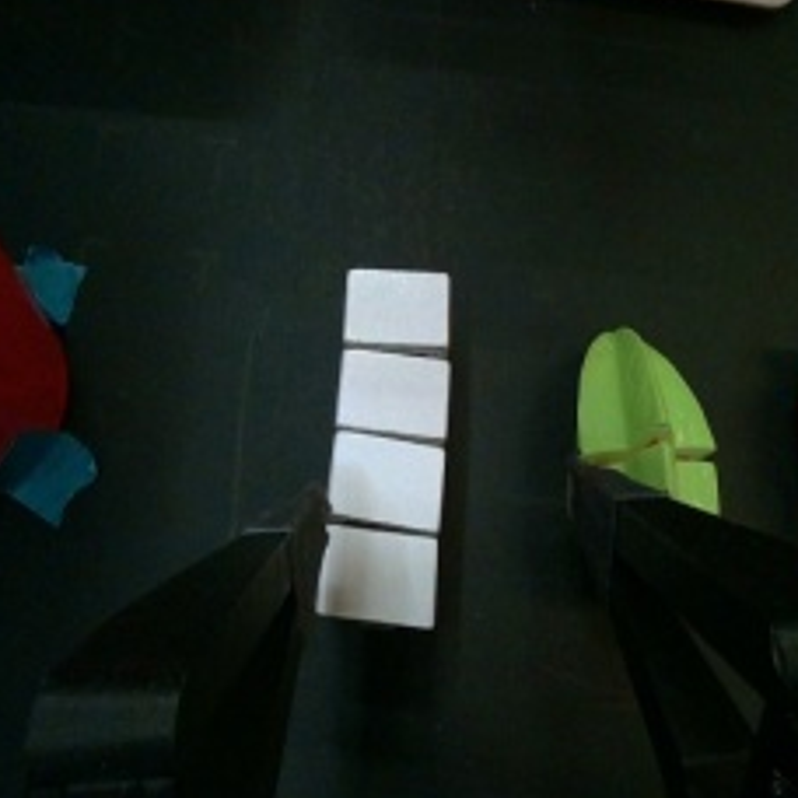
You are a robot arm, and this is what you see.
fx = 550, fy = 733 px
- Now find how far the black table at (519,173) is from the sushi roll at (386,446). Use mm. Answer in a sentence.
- The segment joining the sushi roll at (386,446) and the black table at (519,173) has a length of 110 mm.
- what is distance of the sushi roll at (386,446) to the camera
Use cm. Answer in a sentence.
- The z-distance from the camera to the sushi roll at (386,446) is 17.0 cm.
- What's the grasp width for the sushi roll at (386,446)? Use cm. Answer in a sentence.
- The real-world width of the sushi roll at (386,446) is close to 3.3 cm.
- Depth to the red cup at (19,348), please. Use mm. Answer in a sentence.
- From where the picture was taken, the red cup at (19,348) is about 159 mm away.
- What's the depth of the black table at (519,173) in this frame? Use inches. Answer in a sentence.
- Looking through the camera, the black table at (519,173) is about 8.8 in away.
